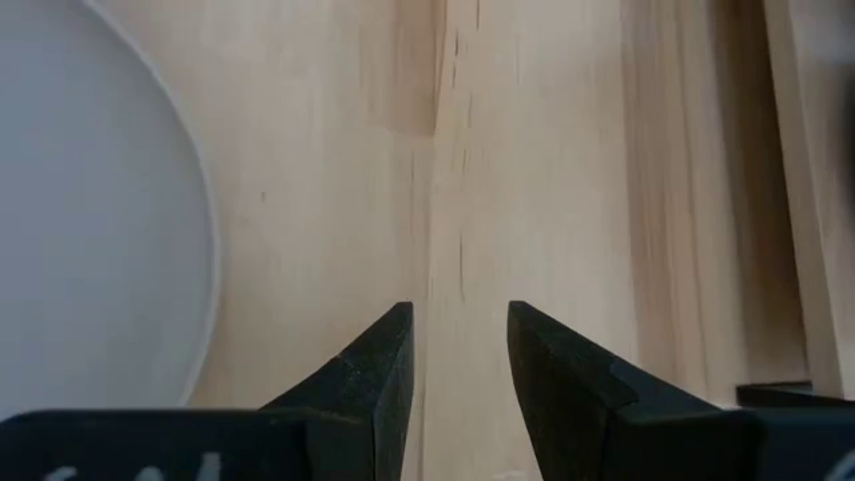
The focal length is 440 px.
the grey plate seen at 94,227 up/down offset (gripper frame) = Up 15 millimetres.
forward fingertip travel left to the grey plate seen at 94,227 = 27 millimetres.
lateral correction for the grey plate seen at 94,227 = Left.
